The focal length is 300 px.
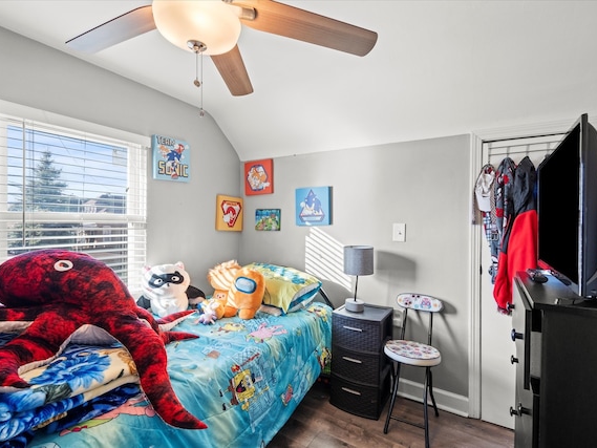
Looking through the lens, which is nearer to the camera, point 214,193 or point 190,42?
point 190,42

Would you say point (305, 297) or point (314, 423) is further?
point (305, 297)

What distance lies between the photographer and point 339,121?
97.9 inches

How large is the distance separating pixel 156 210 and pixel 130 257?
413 millimetres

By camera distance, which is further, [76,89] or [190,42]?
[76,89]

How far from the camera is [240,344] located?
1.72 m

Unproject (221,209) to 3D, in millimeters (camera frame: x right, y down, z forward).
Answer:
(-765, -146, 2958)

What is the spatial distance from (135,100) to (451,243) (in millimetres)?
2608

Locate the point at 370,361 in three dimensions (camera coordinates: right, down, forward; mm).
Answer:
(503, 962, 2123)

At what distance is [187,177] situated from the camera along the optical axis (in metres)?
2.61

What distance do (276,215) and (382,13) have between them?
189 cm

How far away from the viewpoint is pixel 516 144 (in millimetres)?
2108

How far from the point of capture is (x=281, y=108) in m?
2.55

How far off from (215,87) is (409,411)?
2859 mm

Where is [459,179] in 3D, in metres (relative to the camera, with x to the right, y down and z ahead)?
(1.17, -0.32, 2.24)

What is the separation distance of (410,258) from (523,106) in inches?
49.1

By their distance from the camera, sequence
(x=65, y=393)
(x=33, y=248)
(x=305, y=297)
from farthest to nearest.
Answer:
(x=305, y=297)
(x=33, y=248)
(x=65, y=393)

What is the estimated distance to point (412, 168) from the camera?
2.40m

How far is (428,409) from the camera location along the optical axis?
7.41 feet

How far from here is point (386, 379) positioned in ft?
7.48

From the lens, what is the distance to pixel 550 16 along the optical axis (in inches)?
58.4

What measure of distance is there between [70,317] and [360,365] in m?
1.78

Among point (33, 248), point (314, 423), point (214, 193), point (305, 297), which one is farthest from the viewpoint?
point (214, 193)
